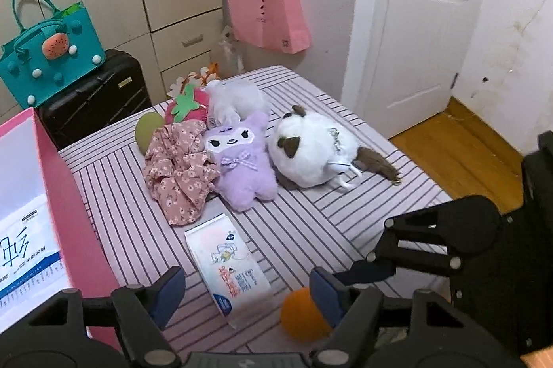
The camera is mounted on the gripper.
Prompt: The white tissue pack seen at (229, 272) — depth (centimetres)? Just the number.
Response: 21.6

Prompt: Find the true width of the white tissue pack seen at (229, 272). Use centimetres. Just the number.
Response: 4.1

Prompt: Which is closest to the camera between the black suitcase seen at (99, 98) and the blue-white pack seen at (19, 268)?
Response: blue-white pack

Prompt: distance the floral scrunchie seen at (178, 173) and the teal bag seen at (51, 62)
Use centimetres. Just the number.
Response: 68.5

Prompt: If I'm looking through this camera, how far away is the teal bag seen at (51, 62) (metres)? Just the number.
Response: 0.601

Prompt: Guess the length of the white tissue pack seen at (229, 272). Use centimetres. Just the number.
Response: 8.7

